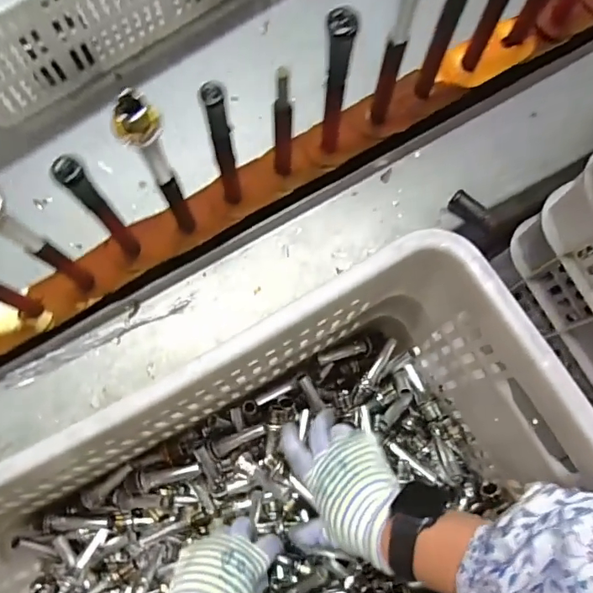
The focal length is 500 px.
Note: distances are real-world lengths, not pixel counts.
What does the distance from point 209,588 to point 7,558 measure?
0.247 m

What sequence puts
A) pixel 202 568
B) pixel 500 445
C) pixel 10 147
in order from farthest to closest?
pixel 10 147 > pixel 500 445 > pixel 202 568

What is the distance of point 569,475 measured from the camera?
388mm

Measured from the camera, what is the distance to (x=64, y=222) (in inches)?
20.54

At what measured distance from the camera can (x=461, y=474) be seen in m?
0.524

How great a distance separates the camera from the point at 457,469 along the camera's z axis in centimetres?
52.7

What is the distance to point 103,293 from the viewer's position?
0.464m

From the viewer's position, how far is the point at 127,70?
560 mm

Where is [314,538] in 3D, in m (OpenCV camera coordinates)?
(0.017, 0.242, 0.461)

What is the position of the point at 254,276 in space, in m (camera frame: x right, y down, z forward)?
(-0.041, -0.014, 0.481)

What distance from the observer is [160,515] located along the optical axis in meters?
0.514

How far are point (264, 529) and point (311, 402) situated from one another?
5.79 inches

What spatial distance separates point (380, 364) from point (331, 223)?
180mm

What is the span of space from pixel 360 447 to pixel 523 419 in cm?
14.2

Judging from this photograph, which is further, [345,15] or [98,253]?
[98,253]

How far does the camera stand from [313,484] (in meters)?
0.458

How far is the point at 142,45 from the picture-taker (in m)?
0.562

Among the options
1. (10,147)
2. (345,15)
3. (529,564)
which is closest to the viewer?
(529,564)

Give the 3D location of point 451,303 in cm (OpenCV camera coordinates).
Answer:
(13.0, 1.0, 42.8)

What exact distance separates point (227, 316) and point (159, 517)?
0.245 meters

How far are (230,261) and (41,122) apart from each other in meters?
0.274

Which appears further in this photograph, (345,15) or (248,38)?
(248,38)

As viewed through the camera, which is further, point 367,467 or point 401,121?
point 401,121
